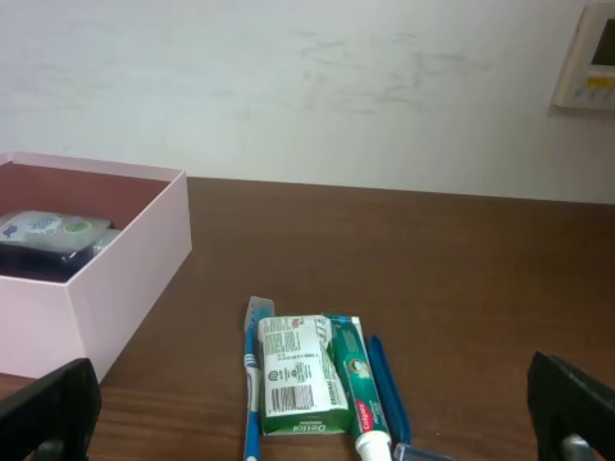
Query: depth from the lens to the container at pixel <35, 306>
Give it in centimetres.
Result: 24.3 cm
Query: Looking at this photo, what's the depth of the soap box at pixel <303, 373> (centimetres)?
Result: 27.0 cm
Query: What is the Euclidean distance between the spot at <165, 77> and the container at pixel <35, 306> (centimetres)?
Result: 39.9 cm
